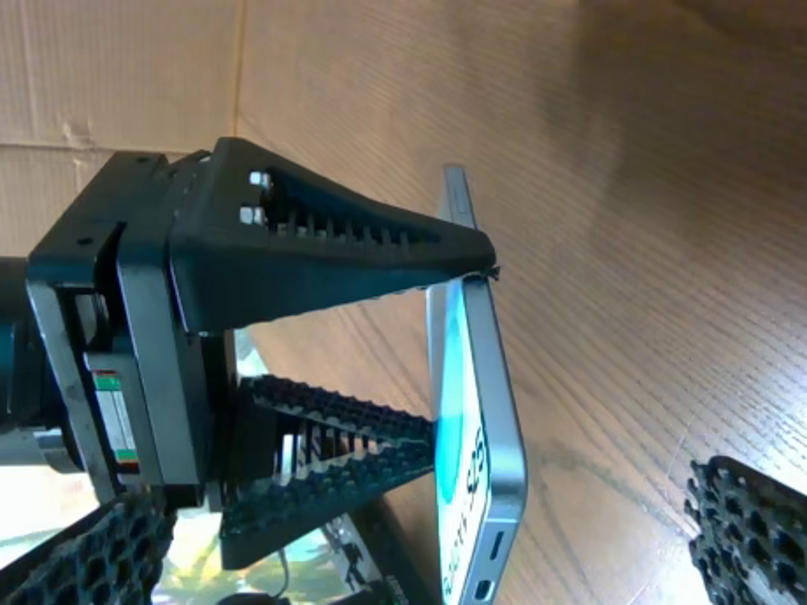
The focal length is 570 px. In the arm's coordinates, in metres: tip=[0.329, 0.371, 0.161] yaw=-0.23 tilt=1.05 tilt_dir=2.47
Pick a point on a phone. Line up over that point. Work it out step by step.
Phone: pixel (478, 453)
Where the gripper would land: (478, 502)
Error right in the image ≈ -0.005 m
Error up in the image ≈ 0.007 m
Image right, in the arm's axes = (cos(yaw), sin(yaw)) = (cos(-0.23), sin(-0.23)) = (0.974, -0.228)
Image up, in the arm's axes = (-sin(yaw), cos(yaw)) = (0.228, 0.974)
Move = error right × image right + error up × image up = -0.005 × (0.974, -0.228) + 0.007 × (0.228, 0.974) = (-0.003, 0.008) m
New position = tip + move = (0.329, 0.371) + (-0.003, 0.008) = (0.326, 0.379) m
Distance to move = √((-0.003)² + 0.008²) = 0.009 m
Lined up before moving (within 0.02 m)? 0.009 < 0.02, so yes
